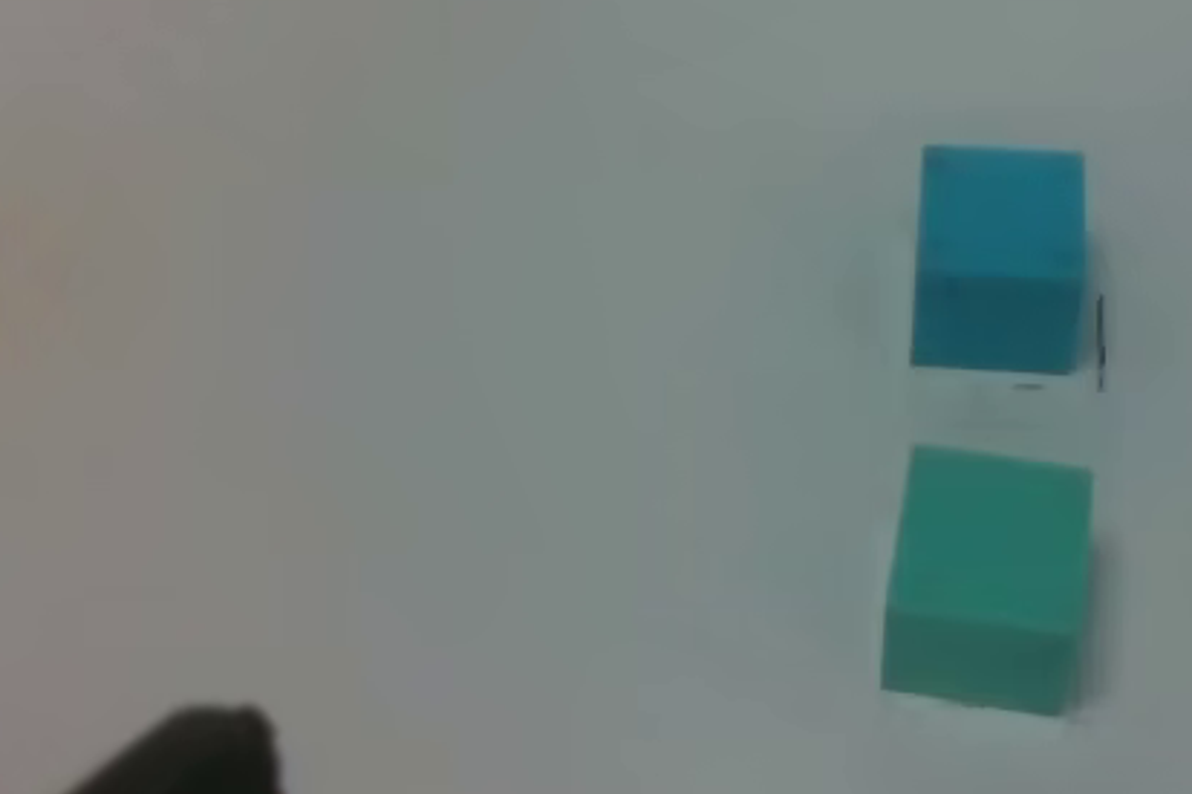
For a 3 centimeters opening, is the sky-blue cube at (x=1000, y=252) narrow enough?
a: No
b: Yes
a
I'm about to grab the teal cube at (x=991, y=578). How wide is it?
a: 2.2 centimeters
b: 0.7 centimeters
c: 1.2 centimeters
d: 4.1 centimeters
d
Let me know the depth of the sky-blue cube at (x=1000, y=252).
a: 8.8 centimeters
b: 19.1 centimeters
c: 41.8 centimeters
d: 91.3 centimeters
c
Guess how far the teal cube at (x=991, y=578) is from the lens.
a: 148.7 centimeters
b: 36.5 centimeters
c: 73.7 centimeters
b
